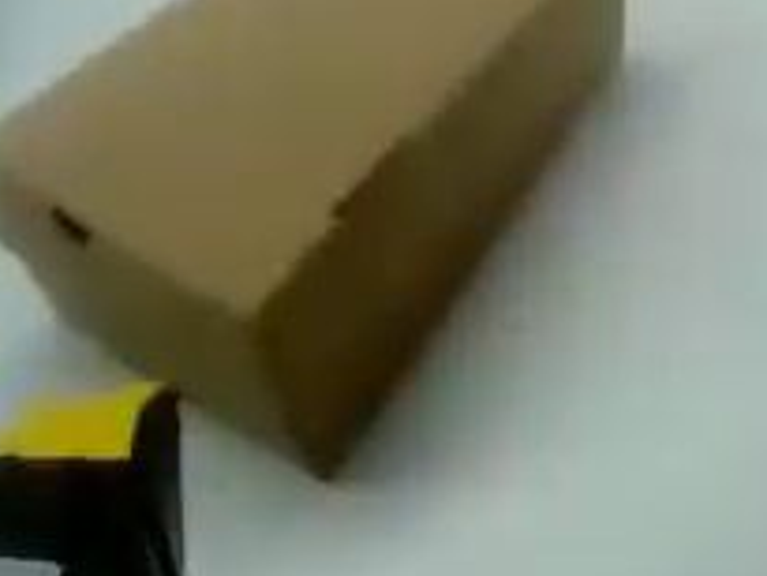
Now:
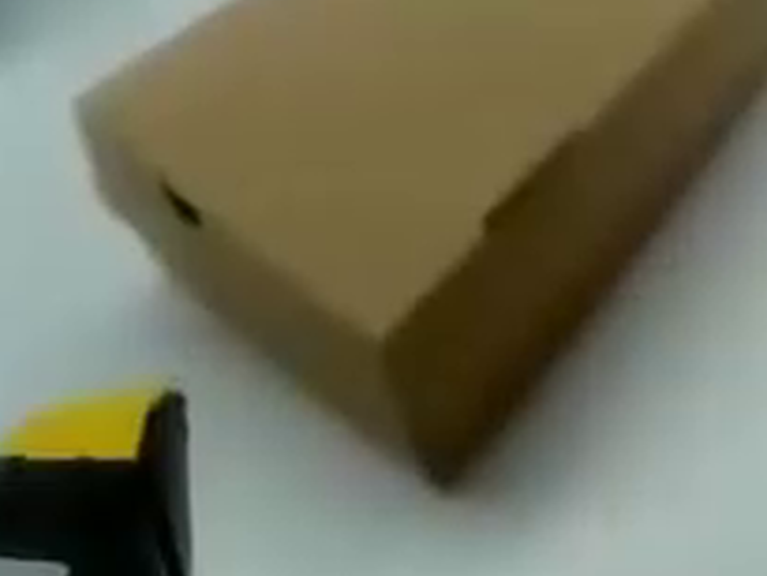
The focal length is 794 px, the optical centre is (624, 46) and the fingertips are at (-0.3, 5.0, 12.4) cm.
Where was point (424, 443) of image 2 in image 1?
[303, 437]
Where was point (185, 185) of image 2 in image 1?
[71, 205]
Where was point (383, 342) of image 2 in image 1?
[255, 322]
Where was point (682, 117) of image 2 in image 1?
[513, 130]
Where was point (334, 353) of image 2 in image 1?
[212, 356]
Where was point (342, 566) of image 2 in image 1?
[243, 561]
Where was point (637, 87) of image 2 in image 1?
[465, 96]
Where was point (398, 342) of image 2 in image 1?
[268, 322]
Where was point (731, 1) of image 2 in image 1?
[548, 22]
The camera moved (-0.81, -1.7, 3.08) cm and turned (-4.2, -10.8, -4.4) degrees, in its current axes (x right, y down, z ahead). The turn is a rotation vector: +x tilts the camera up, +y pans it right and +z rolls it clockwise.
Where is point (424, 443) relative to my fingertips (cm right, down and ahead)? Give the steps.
Same point in image 1: (303, 437)
Lens distortion: noticeable, but triangulation still works here
Corrected for the turn = (303, 437) rotated by (4.2, 10.8, 4.4) degrees = (450, 330)
Shift in y = 330 − 443 = -113 px
Pixels from centre = 330 − 46 = 284 px
Depth = (focal length × move down − pixels from centre × move ahead) / shift = (794 × (-1.7) − 284 × 3.08) / (-113) = (-1349.8 − 874.72) / (-113) = -2224.52 / (-113) = 19.7 cm
Right of the camera ≈ -5.6 cm
Down from the camera ≈ 11.1 cm
From the fingertips = (right, down, depth) − fingertips = (-5.6, 11.1, 19.7) − (-0.3, 5.0, 12.4) = (-5.3, 6.1, 7.3) cm
Between the fingers? no
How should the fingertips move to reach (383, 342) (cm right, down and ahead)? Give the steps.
Same point in image 1: (255, 322)
Lens distortion: noticeable, but triangulation still works here
Corrected for the turn = (255, 322) rotated by (4.2, 10.8, 4.4) degrees = (414, 221)
Shift in y = 221 − 342 = -121 px
Pixels from centre = 221 − 46 = 175 px
Depth = (focal length × move down − pixels from centre × move ahead) / shift = (794 × (-1.7) − 175 × 3.08) / (-121) = (-1349.8 − 539) / (-121) = -1888.8 / (-121) = 15.6 cm
Right of the camera ≈ -5.2 cm
Down from the camera ≈ 6.3 cm
From the fingertips = (right, down, depth) − fingertips = (-5.2, 6.3, 15.6) − (-0.3, 5.0, 12.4) = (-4.9, 1.3, 3.2) cm
Between the fingers? no
